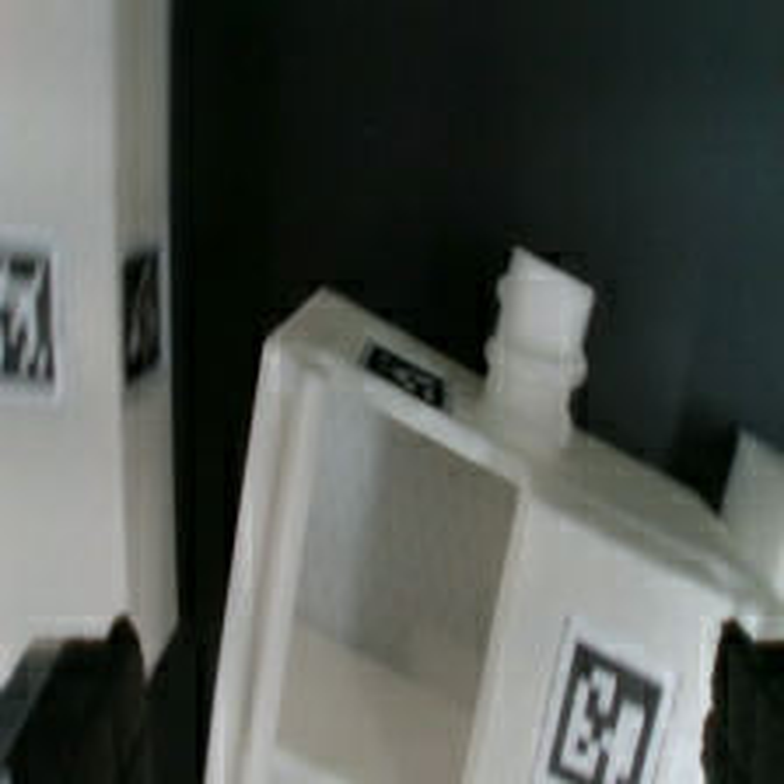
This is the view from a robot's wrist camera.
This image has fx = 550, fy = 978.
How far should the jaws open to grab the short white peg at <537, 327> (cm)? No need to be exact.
2 cm
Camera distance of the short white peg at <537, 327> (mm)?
132 mm
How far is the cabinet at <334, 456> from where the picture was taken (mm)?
179 mm
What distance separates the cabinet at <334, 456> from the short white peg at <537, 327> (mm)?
75 mm
